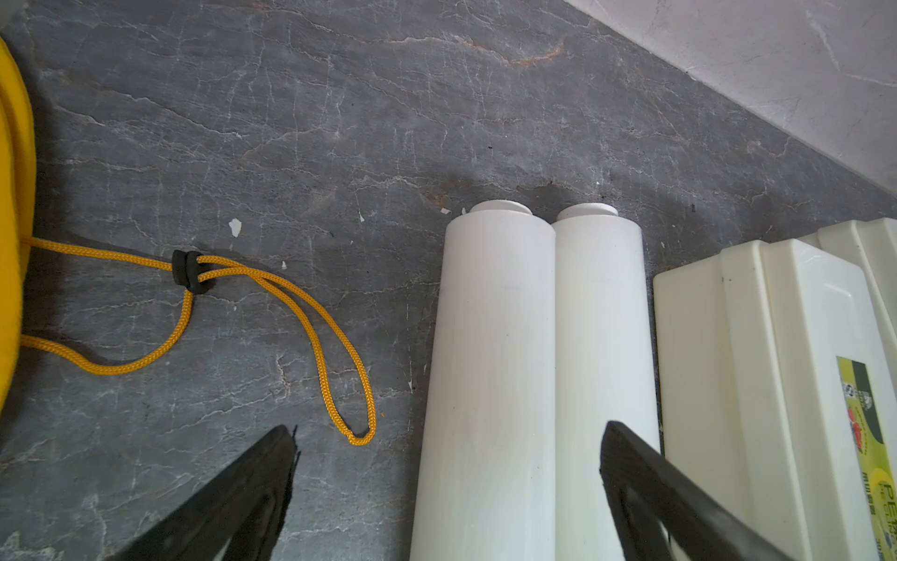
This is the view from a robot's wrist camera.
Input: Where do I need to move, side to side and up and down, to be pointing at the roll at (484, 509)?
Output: 15 mm to the right, 55 mm down
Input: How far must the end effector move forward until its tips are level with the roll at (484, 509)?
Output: 12 mm
